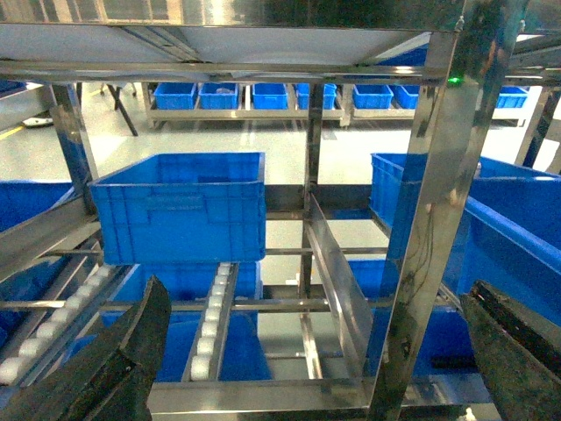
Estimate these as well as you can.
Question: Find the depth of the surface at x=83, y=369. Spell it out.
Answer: seven centimetres

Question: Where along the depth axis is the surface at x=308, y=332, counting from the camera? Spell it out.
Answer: one hundred sixteen centimetres

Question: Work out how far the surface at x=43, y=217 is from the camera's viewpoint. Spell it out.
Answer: eighty-four centimetres

